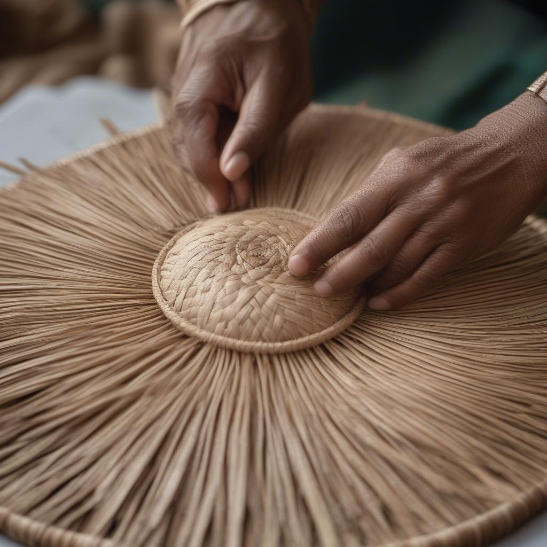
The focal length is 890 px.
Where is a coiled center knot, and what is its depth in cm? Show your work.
Location: (247, 285)
Endpoints: (158, 257), (356, 316)
Apparent size = sqrt((356 - 158)^2 + (316 - 257)^2) = 207 px
Physical size ≈ 10.0 cm
Depth = focal length * physical size / apparent size = 890 * 10.0 / 207 = 43.0 cm
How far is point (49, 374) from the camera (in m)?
0.405
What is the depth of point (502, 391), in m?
0.408
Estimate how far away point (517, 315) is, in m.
0.447
